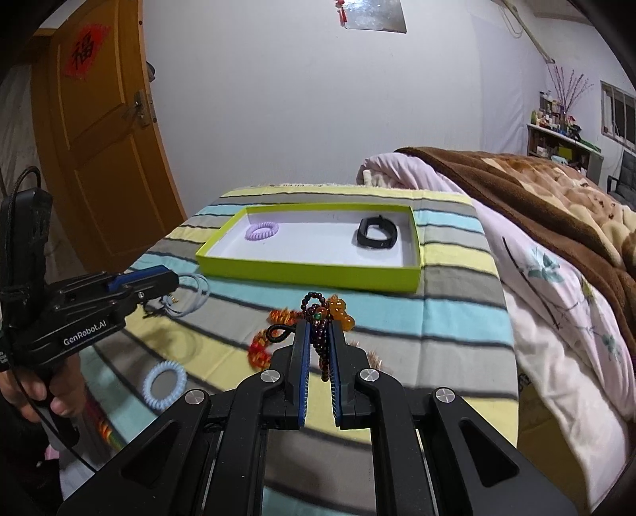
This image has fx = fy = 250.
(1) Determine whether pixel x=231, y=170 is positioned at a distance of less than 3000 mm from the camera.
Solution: yes
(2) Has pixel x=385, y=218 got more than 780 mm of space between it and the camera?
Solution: no
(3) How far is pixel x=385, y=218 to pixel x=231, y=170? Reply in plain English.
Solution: Straight line: 1224 mm.
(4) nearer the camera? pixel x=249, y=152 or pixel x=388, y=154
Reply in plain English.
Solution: It looks like pixel x=388, y=154 is nearer.
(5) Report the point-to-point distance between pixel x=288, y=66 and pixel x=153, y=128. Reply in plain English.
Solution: Best guess: 764 mm.
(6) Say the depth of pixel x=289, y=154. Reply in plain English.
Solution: Estimated at 1294 mm.
